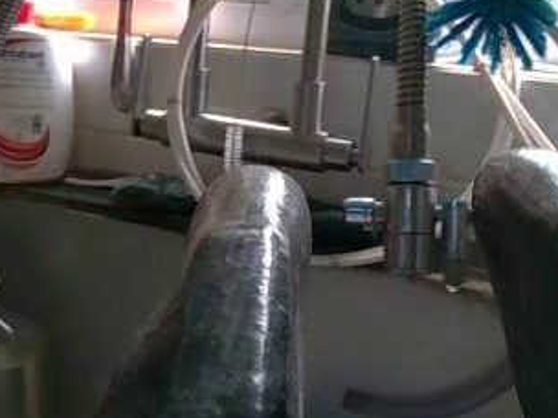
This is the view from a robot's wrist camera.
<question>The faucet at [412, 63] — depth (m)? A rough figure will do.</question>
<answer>Its depth is about 0.34 meters.</answer>
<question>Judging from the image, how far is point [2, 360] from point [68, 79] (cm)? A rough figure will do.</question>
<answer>It's about 24 centimeters.</answer>
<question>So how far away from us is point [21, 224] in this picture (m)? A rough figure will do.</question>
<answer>Approximately 0.62 meters.</answer>
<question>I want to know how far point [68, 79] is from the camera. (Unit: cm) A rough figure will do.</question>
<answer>About 63 centimeters from the camera.</answer>
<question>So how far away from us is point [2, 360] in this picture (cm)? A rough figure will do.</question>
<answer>58 centimeters or so.</answer>
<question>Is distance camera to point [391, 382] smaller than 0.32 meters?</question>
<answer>nope</answer>
